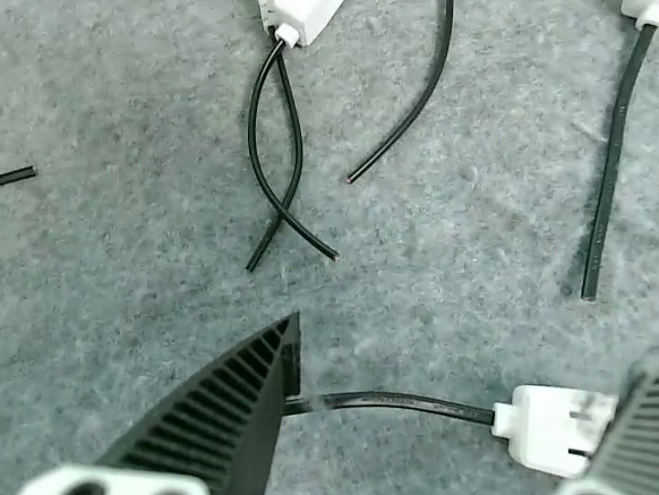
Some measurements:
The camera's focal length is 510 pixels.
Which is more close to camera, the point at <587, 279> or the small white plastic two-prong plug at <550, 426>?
the small white plastic two-prong plug at <550, 426>
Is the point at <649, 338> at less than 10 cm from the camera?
nope
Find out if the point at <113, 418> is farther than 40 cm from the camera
nope
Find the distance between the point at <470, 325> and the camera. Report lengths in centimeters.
20.2 cm
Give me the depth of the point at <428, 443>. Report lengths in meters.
0.192 m
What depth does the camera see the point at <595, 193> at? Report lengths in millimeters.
211 mm
